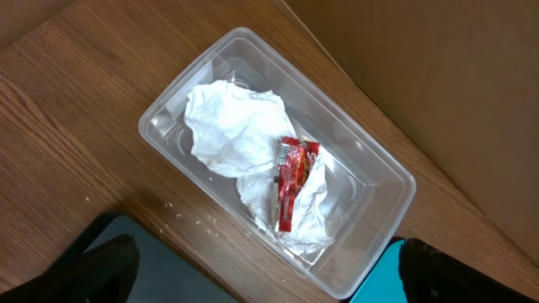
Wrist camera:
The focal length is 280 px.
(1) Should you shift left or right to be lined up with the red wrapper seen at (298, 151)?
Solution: right
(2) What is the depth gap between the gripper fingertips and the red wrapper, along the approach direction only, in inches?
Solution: 11.3
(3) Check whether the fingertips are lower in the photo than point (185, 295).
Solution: no
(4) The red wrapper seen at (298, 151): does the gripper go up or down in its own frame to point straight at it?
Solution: down
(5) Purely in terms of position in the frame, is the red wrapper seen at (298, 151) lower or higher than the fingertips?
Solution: higher
